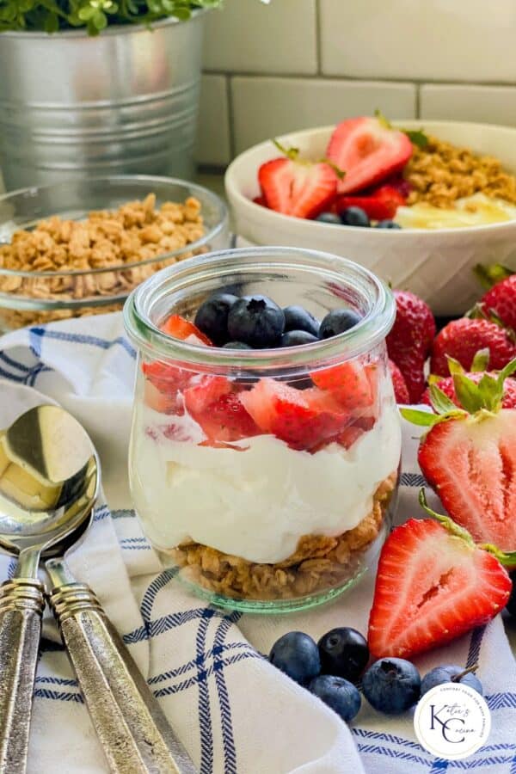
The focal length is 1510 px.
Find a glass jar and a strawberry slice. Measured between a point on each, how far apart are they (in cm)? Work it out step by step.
Glass jar: pixel (266, 433), depth ≈ 37.7 cm
Strawberry slice: pixel (295, 414), depth ≈ 37.5 cm
Gap in the image plane ≈ 0.9 cm
Depth gap = 37.7 - 37.5 = 0.2 cm
Total distance = sqrt(gap in the image plane^2 + depth gap^2) = sqrt(0.9^2 + 0.2^2) = 0.9 cm
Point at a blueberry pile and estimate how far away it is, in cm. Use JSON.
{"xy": [348, 668], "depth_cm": 38.2}
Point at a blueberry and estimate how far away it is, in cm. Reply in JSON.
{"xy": [391, 685], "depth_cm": 36.9}
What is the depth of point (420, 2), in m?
0.643
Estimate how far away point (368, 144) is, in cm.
61.8
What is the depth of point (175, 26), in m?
0.618
